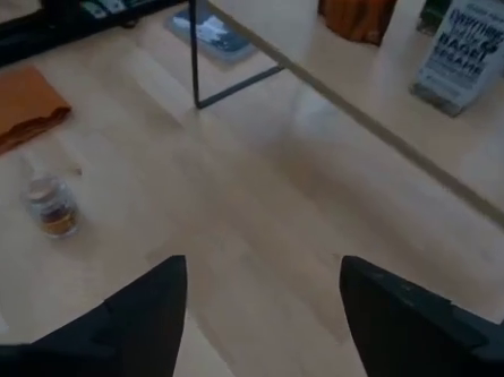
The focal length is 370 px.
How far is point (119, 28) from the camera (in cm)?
57.4
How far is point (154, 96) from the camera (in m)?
0.485
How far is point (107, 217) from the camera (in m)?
0.376
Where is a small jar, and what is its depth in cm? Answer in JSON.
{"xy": [49, 197], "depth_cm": 32.2}
